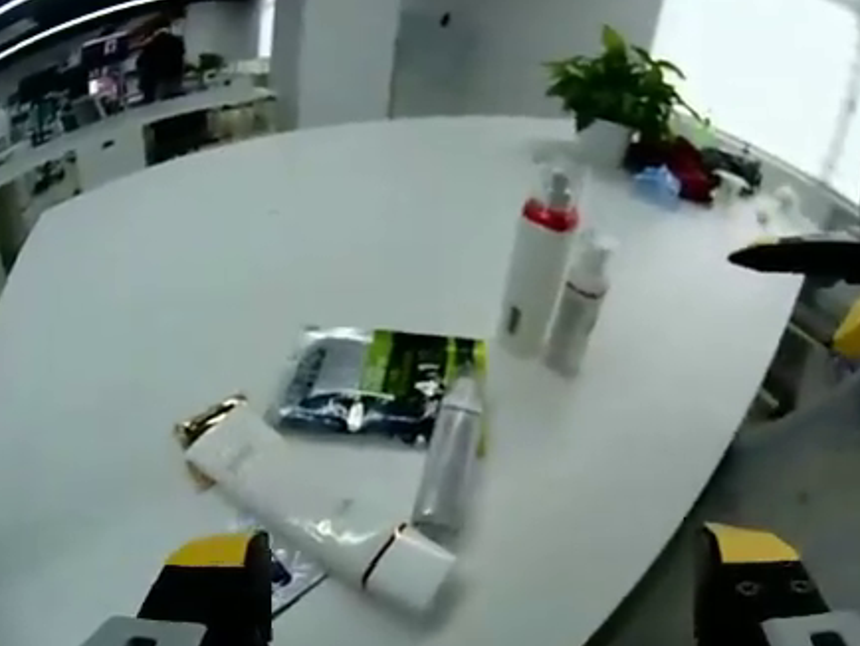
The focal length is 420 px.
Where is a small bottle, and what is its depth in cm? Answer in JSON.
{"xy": [551, 218], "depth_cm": 28.9}
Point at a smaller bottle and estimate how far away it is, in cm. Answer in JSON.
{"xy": [585, 288], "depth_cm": 29.9}
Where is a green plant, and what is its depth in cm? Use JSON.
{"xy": [621, 86], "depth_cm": 83.3}
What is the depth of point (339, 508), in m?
0.21
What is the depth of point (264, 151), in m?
0.80
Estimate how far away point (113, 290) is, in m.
0.36
